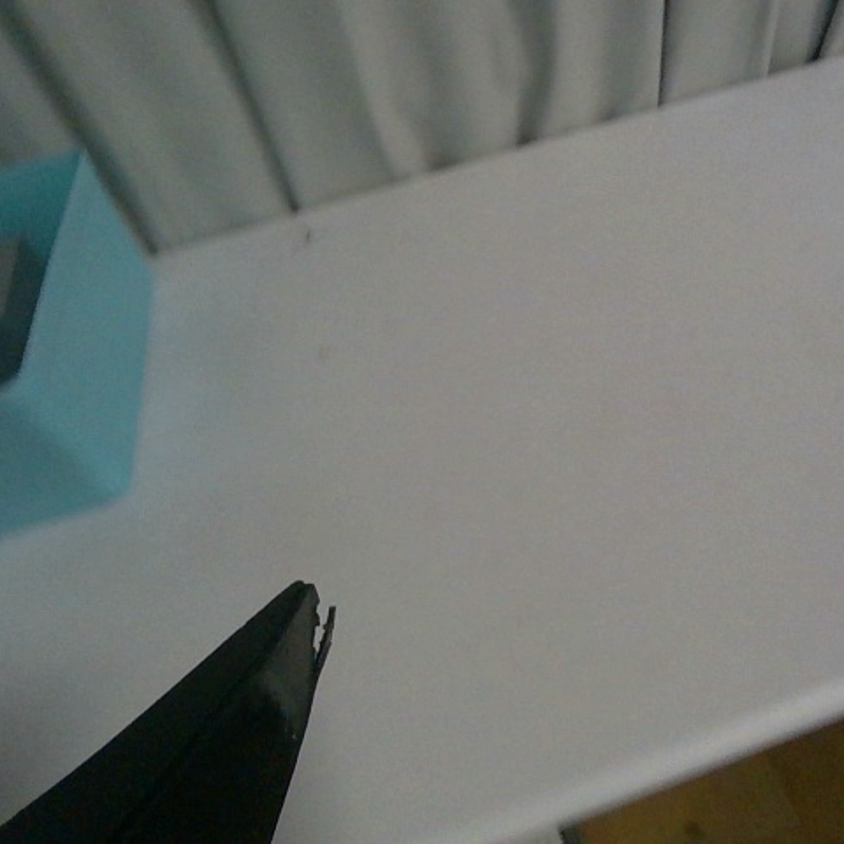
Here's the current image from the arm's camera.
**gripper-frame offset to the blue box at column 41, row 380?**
24.1 centimetres left, 7.9 centimetres down and 22.9 centimetres forward

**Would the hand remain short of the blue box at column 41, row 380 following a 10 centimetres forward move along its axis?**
yes

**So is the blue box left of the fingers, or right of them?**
left

